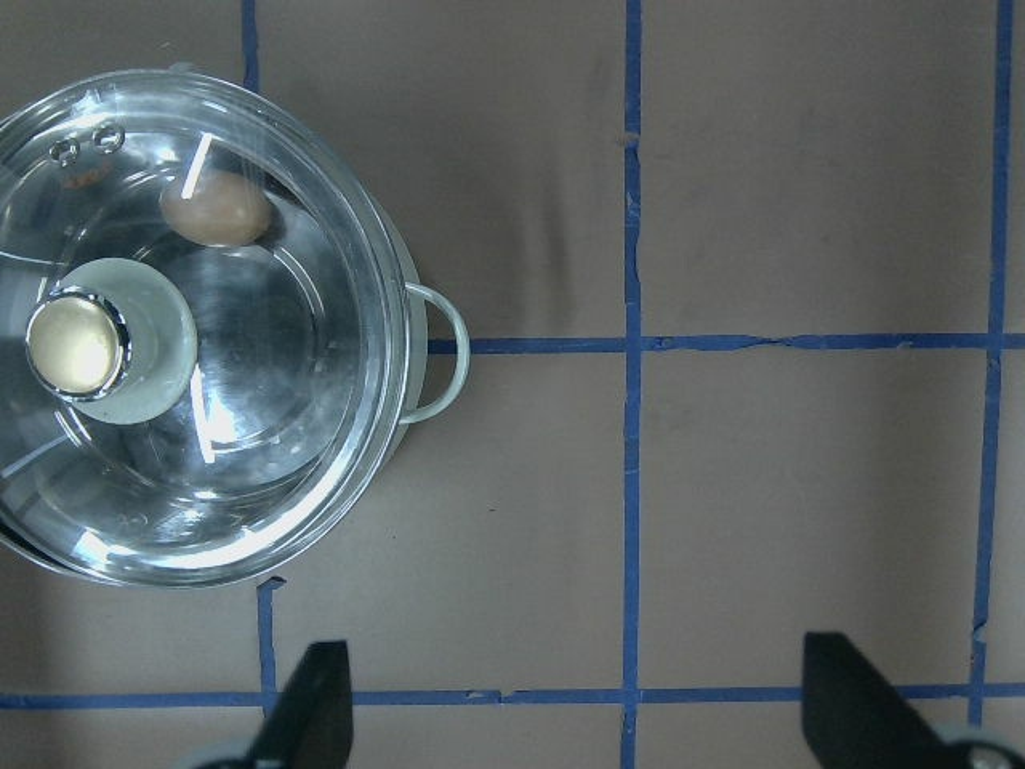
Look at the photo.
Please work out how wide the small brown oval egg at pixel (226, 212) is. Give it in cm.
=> Roughly 5.8cm.
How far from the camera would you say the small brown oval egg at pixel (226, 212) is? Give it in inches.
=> Estimated at 15.8in.
